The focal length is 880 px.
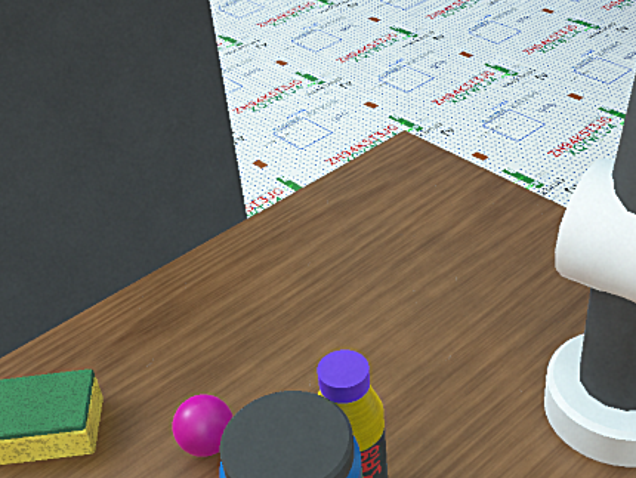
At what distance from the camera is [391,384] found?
0.660 metres

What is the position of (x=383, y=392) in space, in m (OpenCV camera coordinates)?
(0.049, 0.115, 0.654)

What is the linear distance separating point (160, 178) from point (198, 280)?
0.473 meters

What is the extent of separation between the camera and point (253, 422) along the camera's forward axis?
460 millimetres

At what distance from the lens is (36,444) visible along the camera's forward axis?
0.622m

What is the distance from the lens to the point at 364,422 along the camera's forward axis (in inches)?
20.23

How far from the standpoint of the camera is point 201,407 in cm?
60.3

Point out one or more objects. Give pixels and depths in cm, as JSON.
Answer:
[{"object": "sponge", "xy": [33, 418], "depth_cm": 62.3}, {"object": "ball", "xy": [201, 425], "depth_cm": 59.7}]

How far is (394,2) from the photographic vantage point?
2808 mm

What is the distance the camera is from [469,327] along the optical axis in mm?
700

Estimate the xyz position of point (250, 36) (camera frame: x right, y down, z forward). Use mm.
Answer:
(-204, -615, 2699)

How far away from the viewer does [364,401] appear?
0.512 metres
